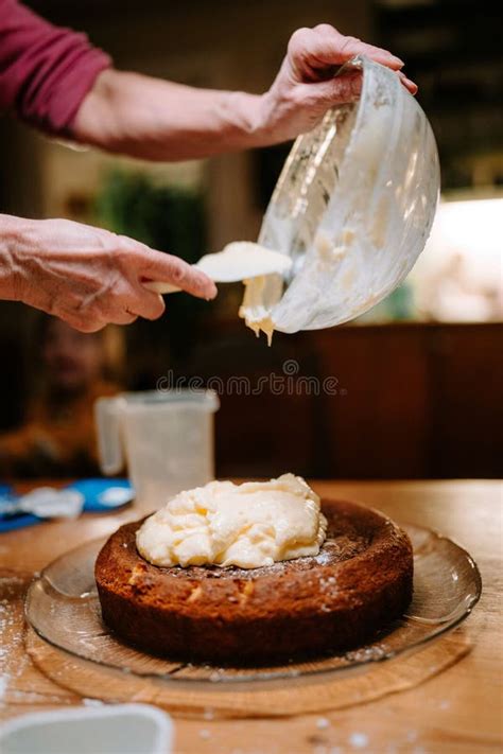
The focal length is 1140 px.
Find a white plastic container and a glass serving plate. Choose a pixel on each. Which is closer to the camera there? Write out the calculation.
White plastic container: at (158, 441), depth ≈ 119.4 cm
Glass serving plate: at (92, 638), depth ≈ 83.3 cm
Comparison: 83.3 < 119.4
Answer: glass serving plate
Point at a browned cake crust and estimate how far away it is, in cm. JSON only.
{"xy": [261, 596], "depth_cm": 78.5}
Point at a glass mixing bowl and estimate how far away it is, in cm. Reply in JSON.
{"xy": [348, 208], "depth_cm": 83.5}
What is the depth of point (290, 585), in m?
0.79
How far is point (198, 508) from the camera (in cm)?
87.7
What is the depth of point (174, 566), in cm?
84.3
